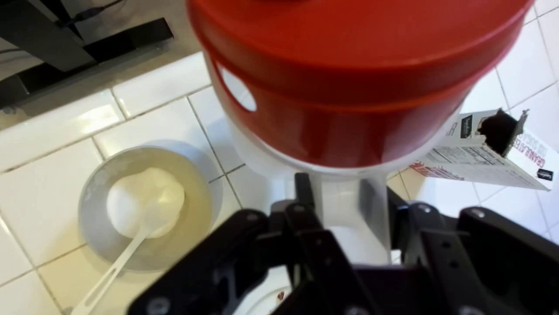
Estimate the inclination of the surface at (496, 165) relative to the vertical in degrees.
3°.
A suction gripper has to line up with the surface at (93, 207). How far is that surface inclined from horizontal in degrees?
69°.
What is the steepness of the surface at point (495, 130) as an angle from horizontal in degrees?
71°.
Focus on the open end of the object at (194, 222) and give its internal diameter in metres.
0.113 m.
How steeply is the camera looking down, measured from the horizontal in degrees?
75°.
